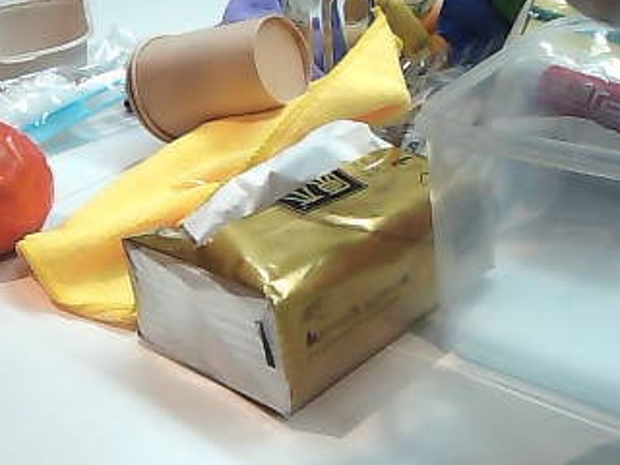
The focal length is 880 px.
In camera-relative terms, what left/right, up/down and forward/back movement carries the box seen at (611, 270) to the position of the paper cup seen at (248, 66)? I need it in cm. Answer: Left 12.6 centimeters, up 12.0 centimeters and forward 21.6 centimeters
Would you say the paper cup is wider than 9 centimeters? Write 1 for yes and 0 for no. Answer: 0
